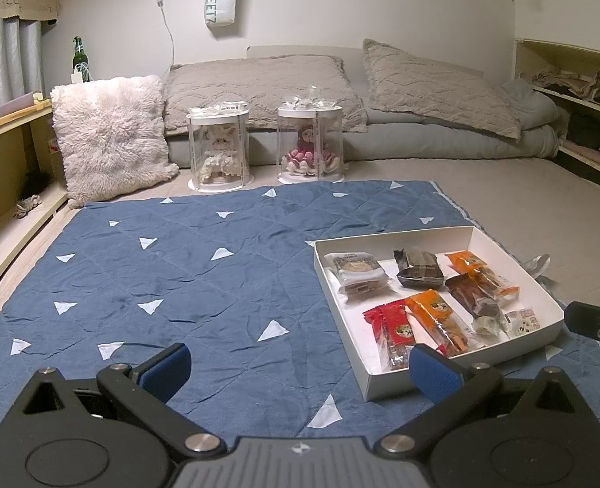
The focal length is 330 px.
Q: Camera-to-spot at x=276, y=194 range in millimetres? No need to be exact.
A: Approx. 801 mm
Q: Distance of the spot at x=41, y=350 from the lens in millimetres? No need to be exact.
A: Approx. 329 mm
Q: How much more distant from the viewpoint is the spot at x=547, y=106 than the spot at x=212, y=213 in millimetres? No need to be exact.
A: Approx. 417 mm
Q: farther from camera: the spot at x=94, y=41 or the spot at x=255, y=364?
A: The spot at x=94, y=41
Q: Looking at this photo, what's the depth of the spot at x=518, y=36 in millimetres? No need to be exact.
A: Approx. 1226 mm
